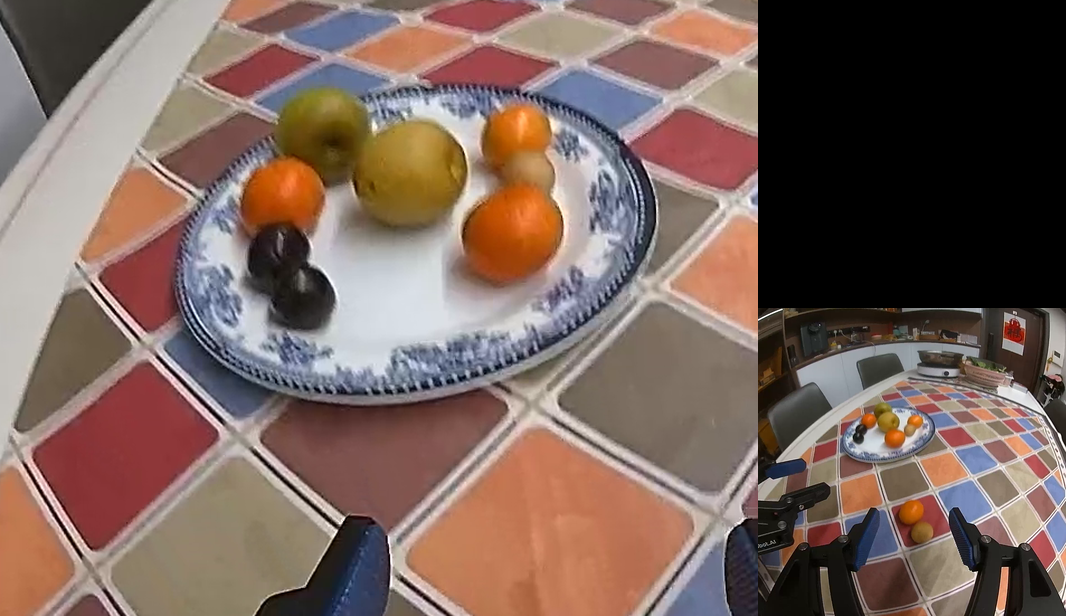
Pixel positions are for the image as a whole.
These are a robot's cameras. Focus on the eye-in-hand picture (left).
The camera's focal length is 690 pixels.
Q: How far back from the lens is the surface at x=534, y=208?
a) 14.4 centimetres
b) 25.8 centimetres
A: b)
Q: Let me know the depth of the surface at x=729, y=264.
a) 12.7 centimetres
b) 26.2 centimetres
A: b)
Q: What's the camera's distance to the surface at x=345, y=289?
a) 2.8 centimetres
b) 28.9 centimetres
c) 6.0 centimetres
d) 13.2 centimetres
A: b)
